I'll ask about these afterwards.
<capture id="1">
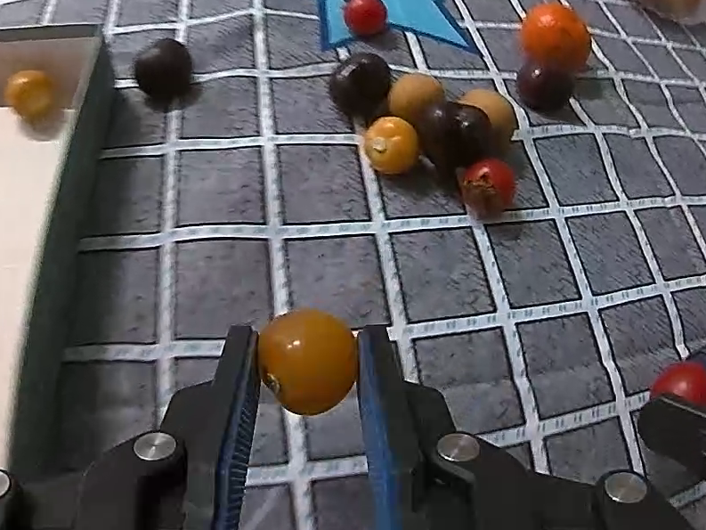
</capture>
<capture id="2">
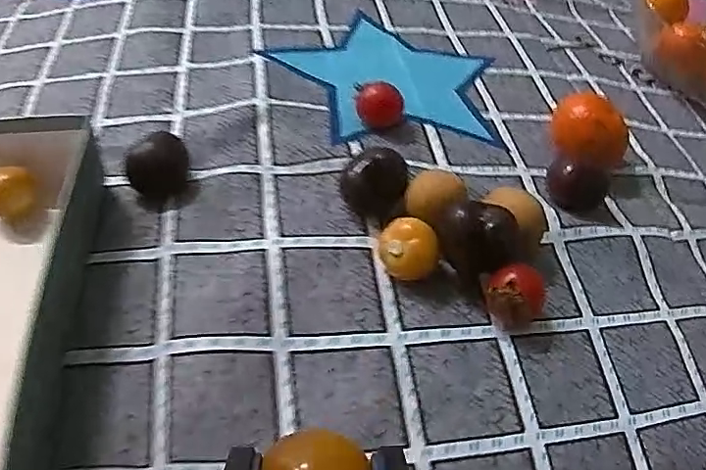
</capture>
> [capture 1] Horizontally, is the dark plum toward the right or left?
left
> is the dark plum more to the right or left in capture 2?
left
